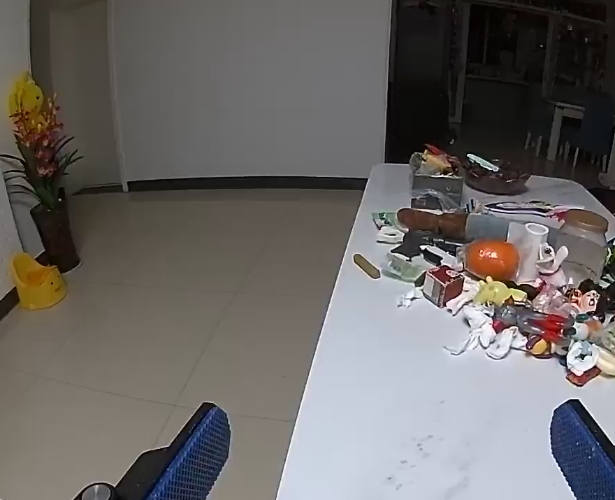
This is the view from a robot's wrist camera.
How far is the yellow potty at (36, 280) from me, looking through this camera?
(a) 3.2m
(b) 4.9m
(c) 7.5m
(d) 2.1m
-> (d)
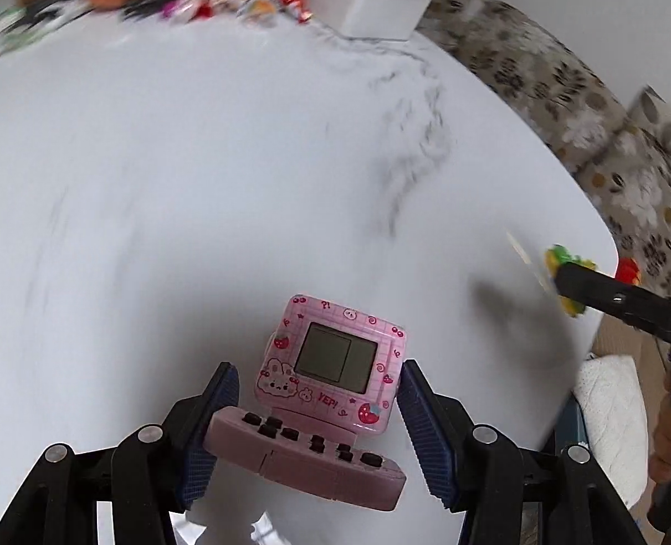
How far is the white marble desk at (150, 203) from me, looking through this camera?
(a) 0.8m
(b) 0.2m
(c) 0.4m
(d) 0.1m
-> (b)
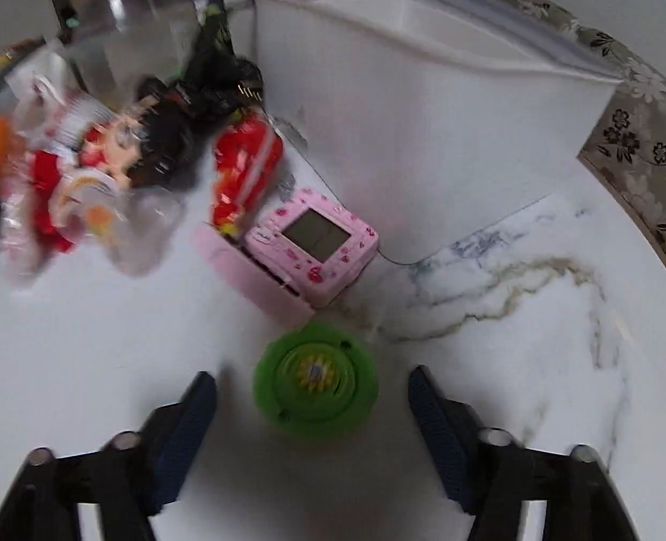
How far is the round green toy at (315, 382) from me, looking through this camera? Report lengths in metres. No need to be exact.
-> 0.1m.
